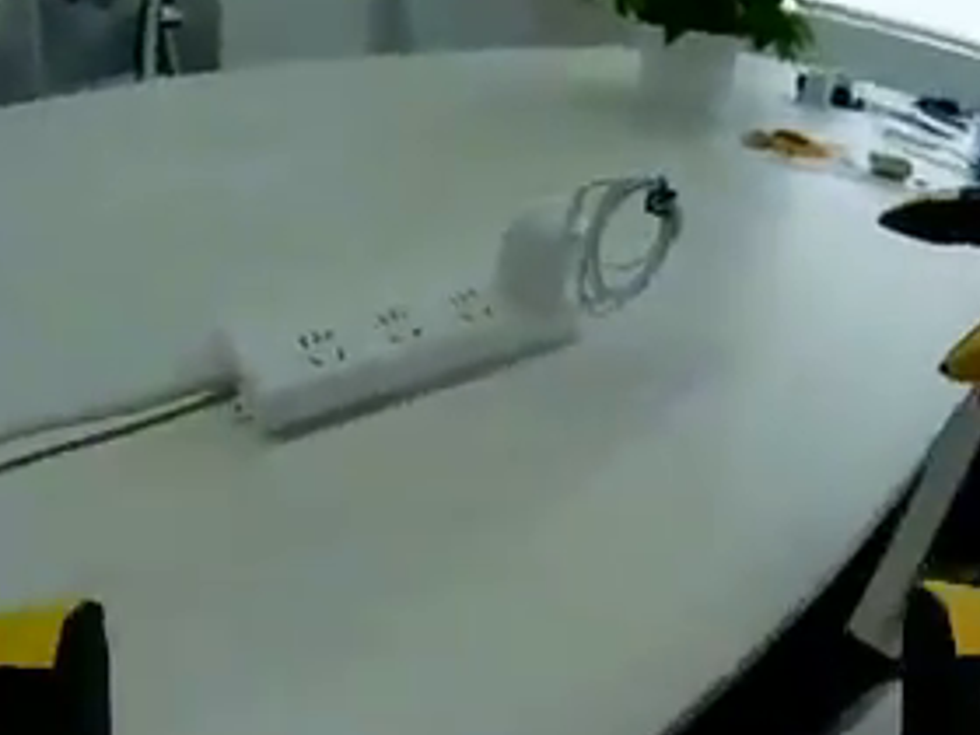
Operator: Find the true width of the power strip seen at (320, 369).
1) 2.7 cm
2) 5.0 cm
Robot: 2
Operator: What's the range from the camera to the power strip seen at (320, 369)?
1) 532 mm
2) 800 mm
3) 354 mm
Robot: 3
